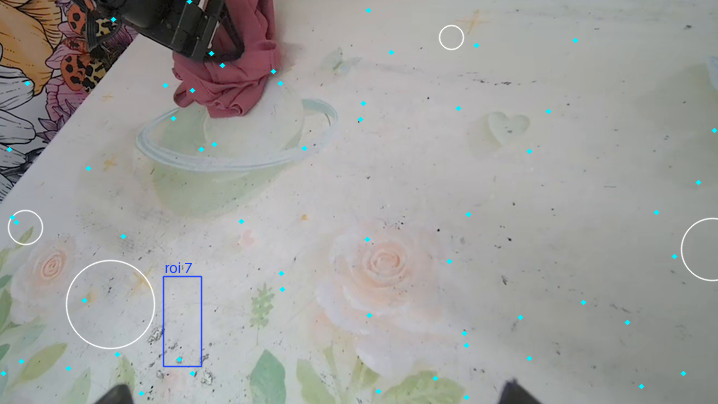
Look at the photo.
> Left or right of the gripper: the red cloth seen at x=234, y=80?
Left.
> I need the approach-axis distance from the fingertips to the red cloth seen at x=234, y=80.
368 mm.
